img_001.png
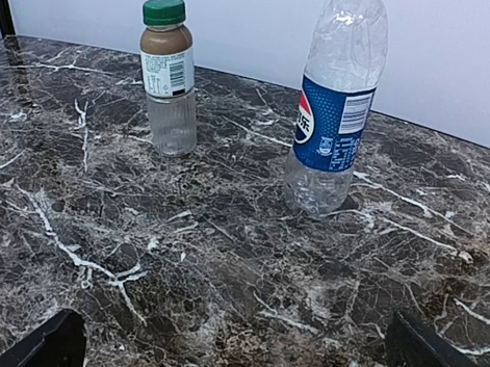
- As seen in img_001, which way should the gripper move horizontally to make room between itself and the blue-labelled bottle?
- Left
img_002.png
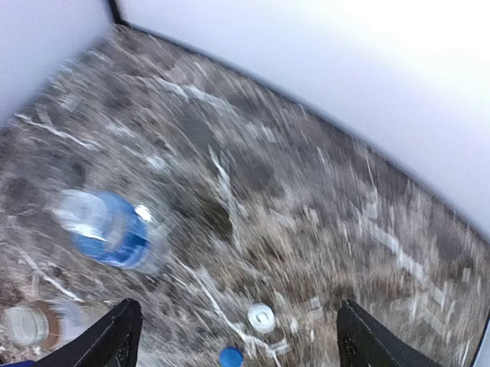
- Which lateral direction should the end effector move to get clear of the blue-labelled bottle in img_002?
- Right
